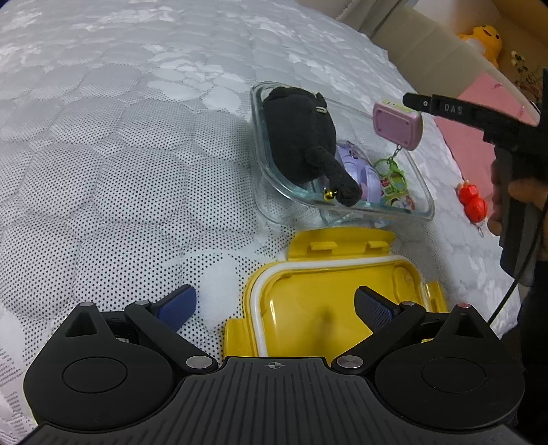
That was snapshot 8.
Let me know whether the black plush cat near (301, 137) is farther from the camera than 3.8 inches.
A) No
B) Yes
B)
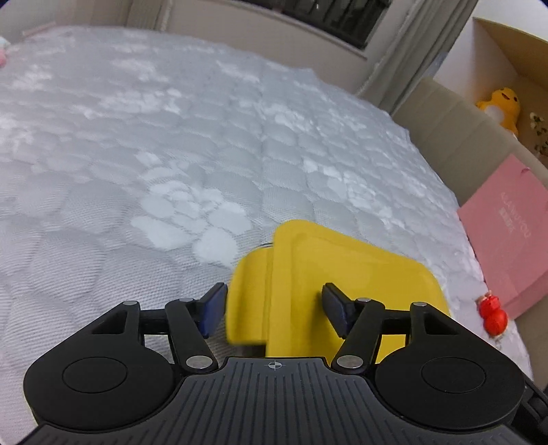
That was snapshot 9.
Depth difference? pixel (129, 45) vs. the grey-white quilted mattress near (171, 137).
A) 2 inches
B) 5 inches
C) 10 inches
C)
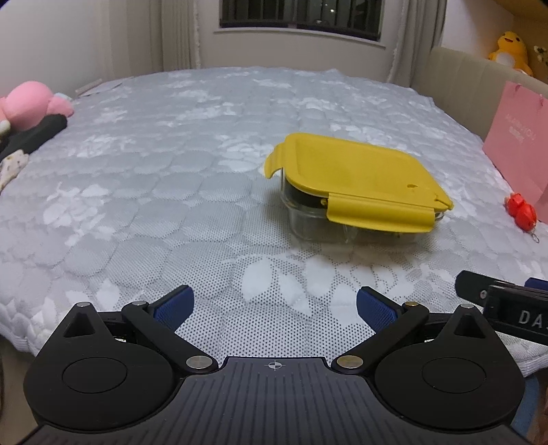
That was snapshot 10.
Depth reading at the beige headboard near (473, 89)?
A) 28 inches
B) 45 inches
A)
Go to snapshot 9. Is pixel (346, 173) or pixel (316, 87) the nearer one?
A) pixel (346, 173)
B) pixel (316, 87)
A)
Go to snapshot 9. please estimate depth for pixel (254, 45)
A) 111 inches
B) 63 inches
B)
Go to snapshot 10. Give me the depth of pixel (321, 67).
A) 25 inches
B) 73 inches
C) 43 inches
B)
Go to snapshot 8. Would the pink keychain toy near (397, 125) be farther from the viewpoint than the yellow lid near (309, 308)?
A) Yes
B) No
A)
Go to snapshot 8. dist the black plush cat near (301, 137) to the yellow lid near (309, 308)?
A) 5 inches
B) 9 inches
A)
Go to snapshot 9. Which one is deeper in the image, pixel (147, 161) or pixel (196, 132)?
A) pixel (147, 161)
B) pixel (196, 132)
B)
